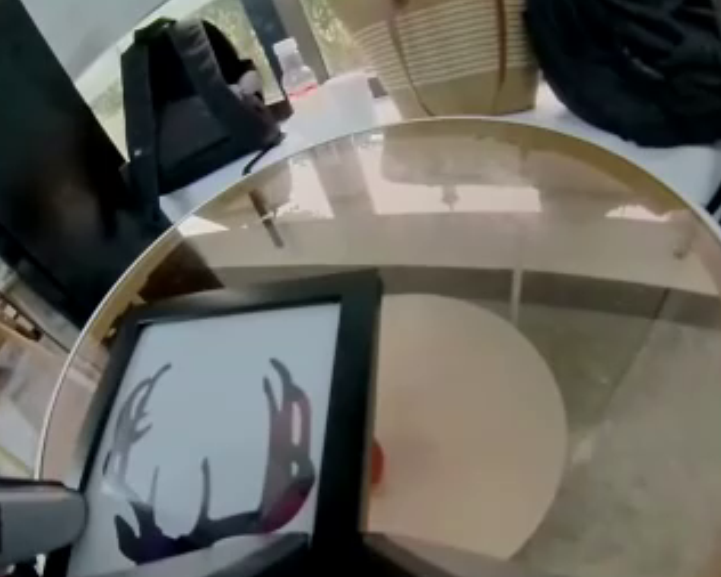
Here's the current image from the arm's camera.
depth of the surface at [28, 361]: 49.0 in
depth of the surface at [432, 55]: 19.7 in
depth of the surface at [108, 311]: 14.0 in
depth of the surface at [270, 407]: 4.9 in
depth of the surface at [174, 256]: 17.1 in
